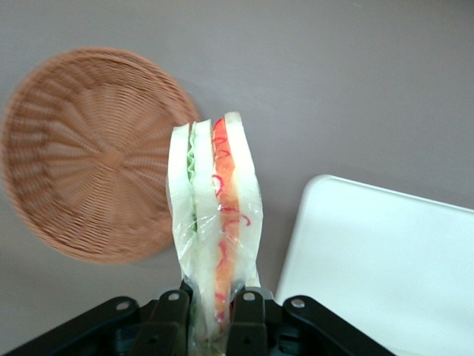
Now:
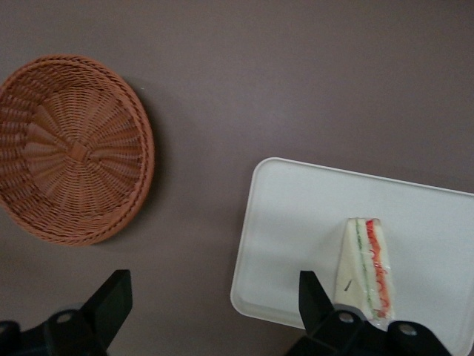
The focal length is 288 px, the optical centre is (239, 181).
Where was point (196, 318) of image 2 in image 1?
hidden
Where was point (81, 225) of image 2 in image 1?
[113, 240]
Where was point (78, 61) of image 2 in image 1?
[122, 56]
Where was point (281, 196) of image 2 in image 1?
[331, 216]
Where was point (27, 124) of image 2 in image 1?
[50, 122]
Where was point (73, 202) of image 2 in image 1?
[101, 213]
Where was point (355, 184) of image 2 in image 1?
[407, 206]
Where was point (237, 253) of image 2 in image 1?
[281, 272]
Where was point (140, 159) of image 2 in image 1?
hidden
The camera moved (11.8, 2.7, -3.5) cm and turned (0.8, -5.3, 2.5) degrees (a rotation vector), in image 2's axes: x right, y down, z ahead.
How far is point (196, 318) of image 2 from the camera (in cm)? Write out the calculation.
Match in image 1: hidden, so can't triangulate
Depth by eye ≈ 49.6 cm
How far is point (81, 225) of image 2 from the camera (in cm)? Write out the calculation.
Match in image 1: (113, 240)
Lens distortion: small
With the camera's turn undone = (113, 240) rotated by (-0.8, 5.3, -2.5) degrees = (146, 247)
Disparity in x = 146 − 81 = 65 px
Pixels from centre = 146 − 239 = -93 px
Depth = (focal length × move right − pixels from centre × move ahead) / disparity = (288 × 11.8 − (-93) × (-3.5)) / 65 = (3398.4 − 325.5) / 65 = 3072.9 / 65 = 47.3 cm
